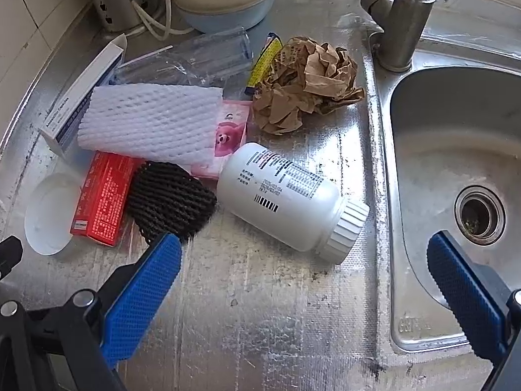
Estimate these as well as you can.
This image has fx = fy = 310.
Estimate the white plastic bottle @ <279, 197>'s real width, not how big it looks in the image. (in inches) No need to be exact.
~2 in

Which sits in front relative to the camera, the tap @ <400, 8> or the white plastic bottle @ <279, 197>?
The white plastic bottle

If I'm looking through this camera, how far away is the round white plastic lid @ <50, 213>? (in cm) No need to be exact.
~24 cm

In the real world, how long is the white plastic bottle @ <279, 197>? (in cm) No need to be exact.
~11 cm

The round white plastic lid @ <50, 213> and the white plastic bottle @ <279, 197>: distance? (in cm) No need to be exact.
~26 cm

